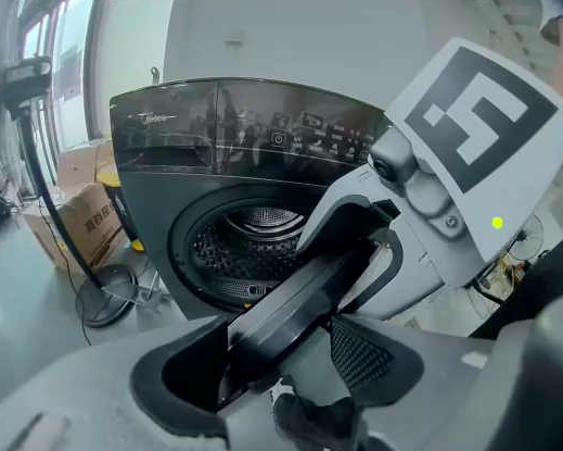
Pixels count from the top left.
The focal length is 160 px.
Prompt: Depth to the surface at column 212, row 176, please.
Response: Roughly 0.238 m.

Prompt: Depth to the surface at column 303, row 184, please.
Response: Roughly 0.254 m.

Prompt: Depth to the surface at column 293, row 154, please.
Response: Roughly 0.227 m.

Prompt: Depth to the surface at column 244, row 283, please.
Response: Roughly 0.492 m.

